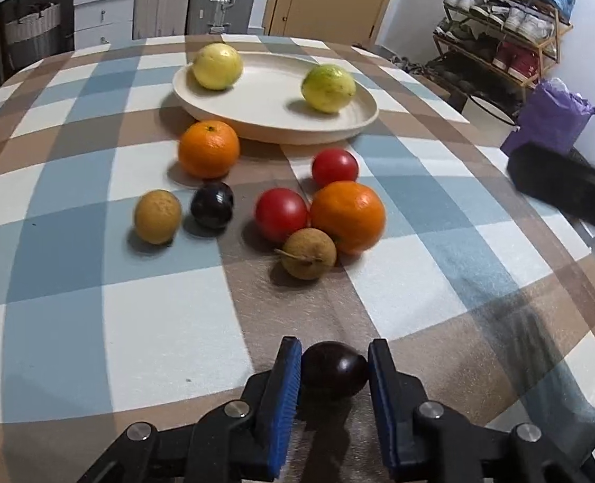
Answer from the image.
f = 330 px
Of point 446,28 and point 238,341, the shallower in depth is point 238,341.
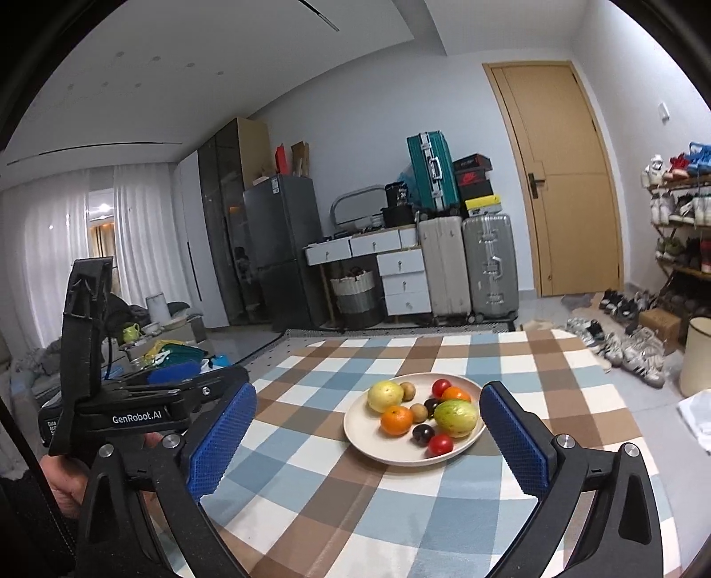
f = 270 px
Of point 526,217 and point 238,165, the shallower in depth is point 526,217.
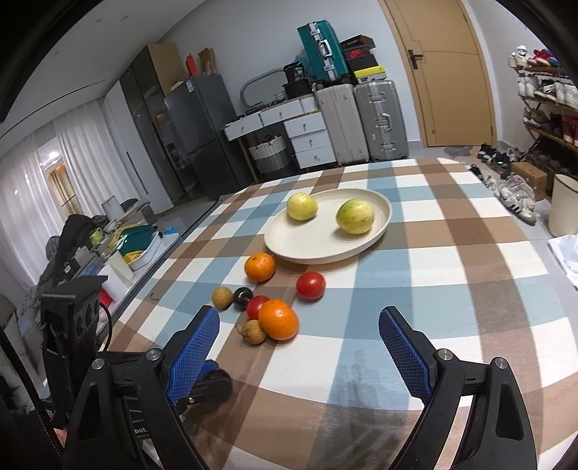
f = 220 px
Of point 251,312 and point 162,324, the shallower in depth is point 251,312.
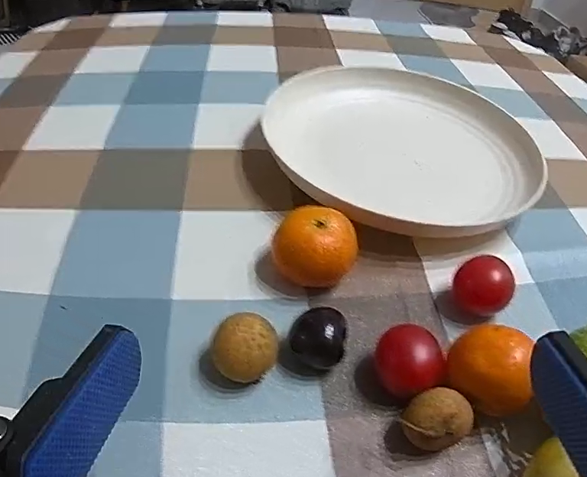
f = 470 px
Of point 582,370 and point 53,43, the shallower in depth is point 582,370.
